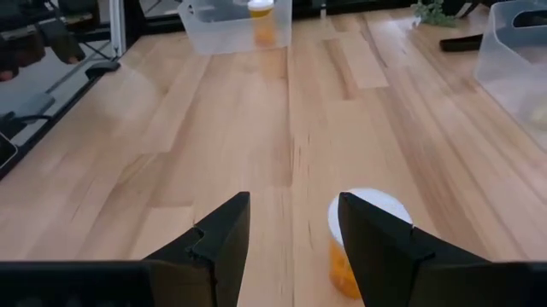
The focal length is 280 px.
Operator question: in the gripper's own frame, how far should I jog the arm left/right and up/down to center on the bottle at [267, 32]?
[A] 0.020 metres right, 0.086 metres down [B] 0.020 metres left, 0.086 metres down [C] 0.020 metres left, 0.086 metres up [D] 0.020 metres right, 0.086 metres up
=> [C]
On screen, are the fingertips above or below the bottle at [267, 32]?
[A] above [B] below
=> [B]
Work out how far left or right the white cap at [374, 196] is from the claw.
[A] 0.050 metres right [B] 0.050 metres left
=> [A]
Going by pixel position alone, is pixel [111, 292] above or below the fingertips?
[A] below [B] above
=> [A]
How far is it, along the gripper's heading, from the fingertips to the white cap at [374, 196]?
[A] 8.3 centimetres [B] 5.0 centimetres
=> [B]
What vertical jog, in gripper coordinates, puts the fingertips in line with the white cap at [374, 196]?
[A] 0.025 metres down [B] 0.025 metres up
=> [A]
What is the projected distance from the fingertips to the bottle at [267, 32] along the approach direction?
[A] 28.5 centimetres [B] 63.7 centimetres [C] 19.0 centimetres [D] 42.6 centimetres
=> [D]
